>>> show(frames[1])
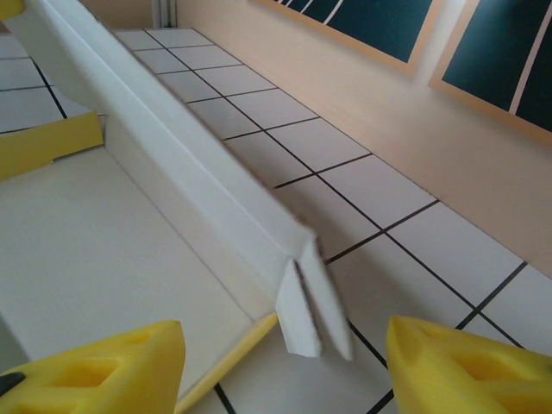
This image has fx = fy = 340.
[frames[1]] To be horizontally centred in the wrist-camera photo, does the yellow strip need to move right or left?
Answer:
Right
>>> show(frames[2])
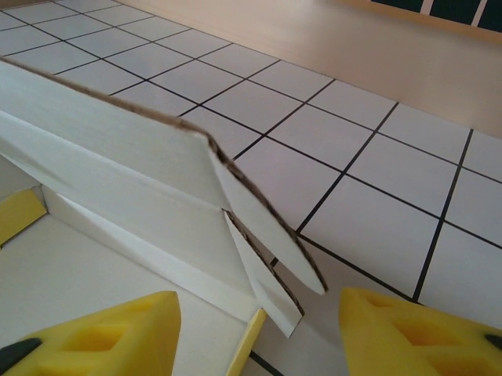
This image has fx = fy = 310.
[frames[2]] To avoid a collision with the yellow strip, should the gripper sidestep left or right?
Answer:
Right
